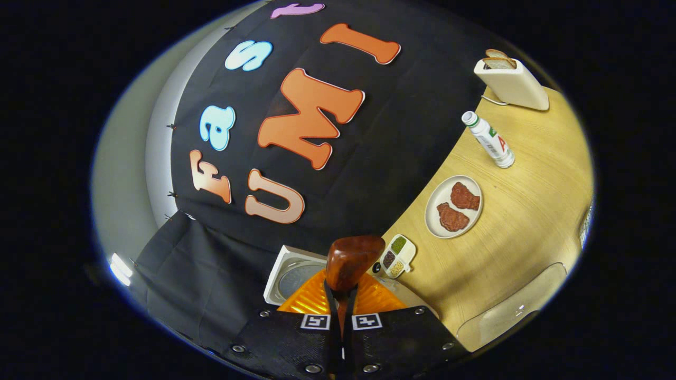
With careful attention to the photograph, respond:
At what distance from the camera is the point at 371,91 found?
1.596 feet

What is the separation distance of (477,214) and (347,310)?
418 mm

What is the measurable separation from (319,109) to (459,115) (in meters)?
0.556

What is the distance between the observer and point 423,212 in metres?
0.569

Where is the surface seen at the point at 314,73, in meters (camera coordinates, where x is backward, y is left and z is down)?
(-0.458, 0.083, -0.490)

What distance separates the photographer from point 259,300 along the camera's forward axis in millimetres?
641

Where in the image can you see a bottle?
(488,140)

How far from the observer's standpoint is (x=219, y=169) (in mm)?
688

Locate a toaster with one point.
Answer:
(513, 78)

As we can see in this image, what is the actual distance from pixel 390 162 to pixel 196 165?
98.3 cm

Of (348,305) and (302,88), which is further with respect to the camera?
(302,88)

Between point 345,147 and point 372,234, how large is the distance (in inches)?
20.02

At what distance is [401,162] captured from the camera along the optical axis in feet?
2.026

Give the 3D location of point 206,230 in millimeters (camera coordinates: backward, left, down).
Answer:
(-877, 888, 277)

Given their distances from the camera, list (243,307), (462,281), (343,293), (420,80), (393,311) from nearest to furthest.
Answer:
(393,311), (343,293), (462,281), (420,80), (243,307)

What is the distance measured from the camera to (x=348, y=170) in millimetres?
656

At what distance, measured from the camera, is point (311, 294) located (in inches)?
3.63

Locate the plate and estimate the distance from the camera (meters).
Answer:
[454, 207], 0.414 meters

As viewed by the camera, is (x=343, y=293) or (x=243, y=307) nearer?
(x=343, y=293)

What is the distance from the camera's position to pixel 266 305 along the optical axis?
24.98 inches
